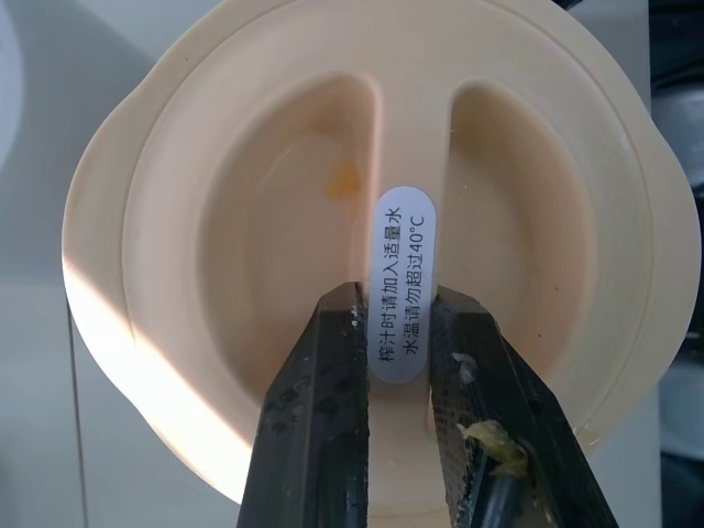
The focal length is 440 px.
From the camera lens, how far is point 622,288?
104mm

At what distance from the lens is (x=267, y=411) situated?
0.212 ft

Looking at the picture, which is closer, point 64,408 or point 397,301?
point 397,301

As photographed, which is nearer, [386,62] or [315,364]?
[315,364]

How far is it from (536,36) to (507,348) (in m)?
0.075

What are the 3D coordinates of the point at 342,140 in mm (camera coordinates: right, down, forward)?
(-2, -31, 107)

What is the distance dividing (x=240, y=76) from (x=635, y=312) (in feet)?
0.352

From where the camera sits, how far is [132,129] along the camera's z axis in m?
0.092

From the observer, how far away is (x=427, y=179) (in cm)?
9.2

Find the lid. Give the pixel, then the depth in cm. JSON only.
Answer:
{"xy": [364, 219], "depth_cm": 9.3}

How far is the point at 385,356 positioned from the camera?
0.291ft

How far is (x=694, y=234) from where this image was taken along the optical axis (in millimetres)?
101

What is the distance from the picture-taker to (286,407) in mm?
64

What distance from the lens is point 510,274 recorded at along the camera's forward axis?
118 mm

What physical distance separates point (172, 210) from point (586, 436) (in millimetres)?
109

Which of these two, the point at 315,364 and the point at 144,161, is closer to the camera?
the point at 315,364

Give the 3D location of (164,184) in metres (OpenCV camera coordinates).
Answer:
(-0.040, -0.018, 0.093)
